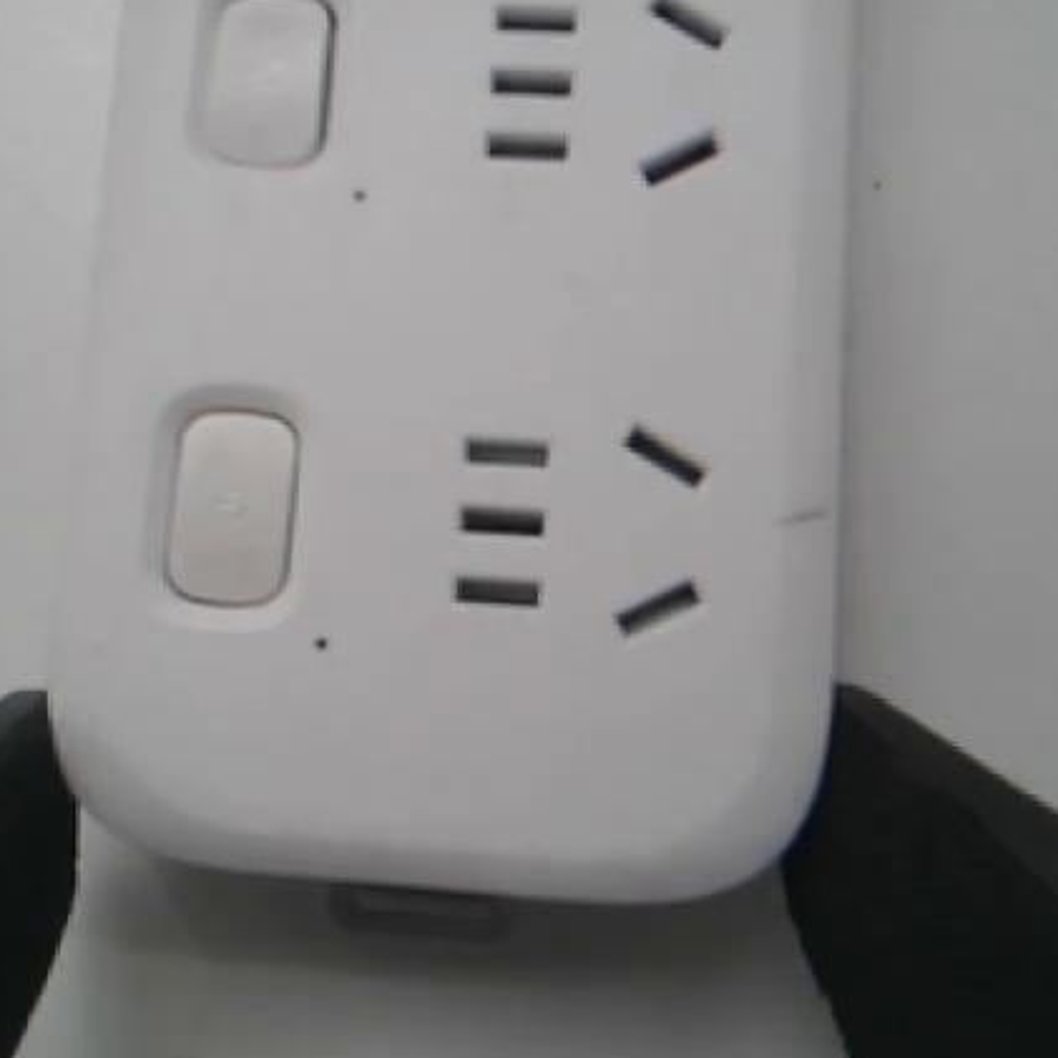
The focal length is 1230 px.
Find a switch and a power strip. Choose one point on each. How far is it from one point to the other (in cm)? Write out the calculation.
Switch: pixel (265, 111), depth ≈ 11.4 cm
Power strip: pixel (448, 601), depth ≈ 10.6 cm
Difference across the image ≈ 4.8 cm
Depth difference = 11.4 - 10.6 = 0.8 cm
Total distance = √(difference across the image² + depth difference²) = √(4.8² + 0.8²) = 4.9 cm
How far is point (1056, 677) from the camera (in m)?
0.14
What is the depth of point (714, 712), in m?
0.10
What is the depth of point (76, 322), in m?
0.15
